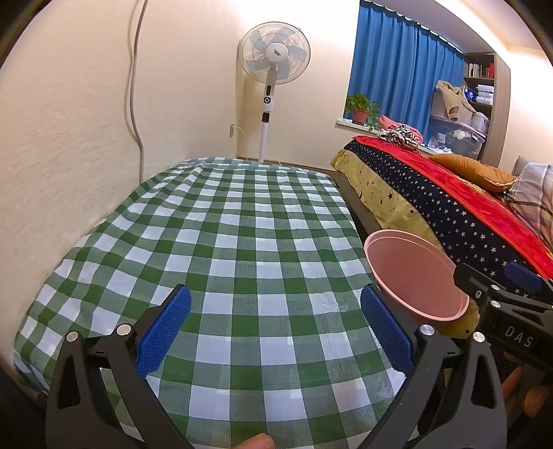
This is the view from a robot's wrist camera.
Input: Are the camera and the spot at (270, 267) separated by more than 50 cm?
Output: nope
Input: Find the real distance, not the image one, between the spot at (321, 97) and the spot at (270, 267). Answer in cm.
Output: 154.2 cm
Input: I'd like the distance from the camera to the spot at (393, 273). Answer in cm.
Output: 45.6 cm
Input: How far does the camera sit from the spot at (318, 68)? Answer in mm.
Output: 1251 mm
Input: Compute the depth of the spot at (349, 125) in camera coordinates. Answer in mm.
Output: 1501 mm
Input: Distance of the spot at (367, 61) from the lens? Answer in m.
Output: 1.622 m
